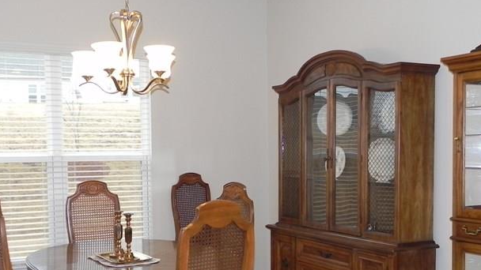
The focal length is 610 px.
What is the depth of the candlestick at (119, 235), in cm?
339.7
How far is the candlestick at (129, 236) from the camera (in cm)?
332.9
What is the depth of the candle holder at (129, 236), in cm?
332.9
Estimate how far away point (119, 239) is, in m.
3.366
